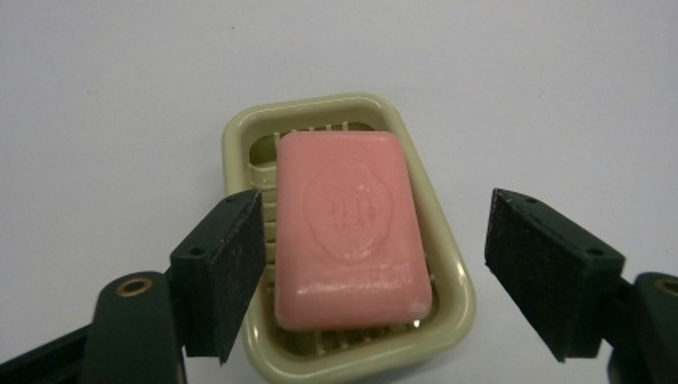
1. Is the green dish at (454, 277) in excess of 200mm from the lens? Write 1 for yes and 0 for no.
0
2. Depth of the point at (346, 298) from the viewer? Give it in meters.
Estimated at 0.112m.
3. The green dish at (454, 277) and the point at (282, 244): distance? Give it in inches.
It's about 2.6in.
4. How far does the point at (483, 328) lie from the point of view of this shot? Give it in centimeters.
Roughly 15.3cm.
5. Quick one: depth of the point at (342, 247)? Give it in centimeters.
11.8cm or so.
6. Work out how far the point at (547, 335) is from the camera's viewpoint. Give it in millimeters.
About 76mm from the camera.
